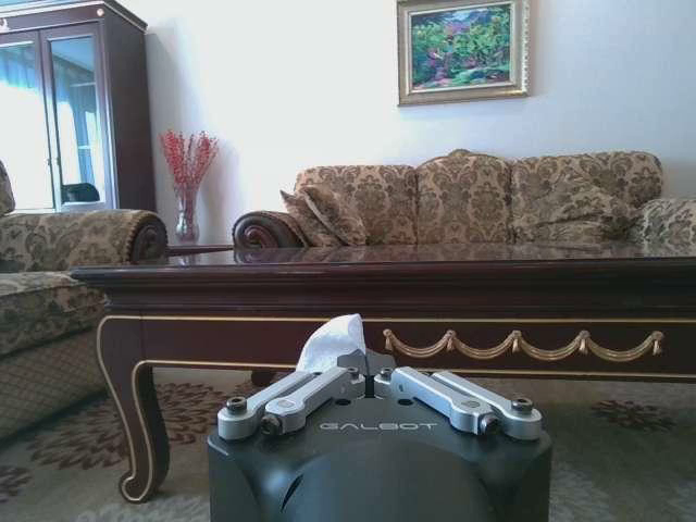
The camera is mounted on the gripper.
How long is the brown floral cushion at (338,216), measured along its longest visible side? about 394 mm
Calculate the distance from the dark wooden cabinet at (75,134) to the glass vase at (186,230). about 956 mm
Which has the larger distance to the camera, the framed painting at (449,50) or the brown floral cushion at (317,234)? the framed painting
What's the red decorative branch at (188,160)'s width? about 324 mm
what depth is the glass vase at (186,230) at about 2917 mm
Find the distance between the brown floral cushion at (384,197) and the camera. about 2500 mm
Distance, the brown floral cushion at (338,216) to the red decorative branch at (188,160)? about 1412 mm
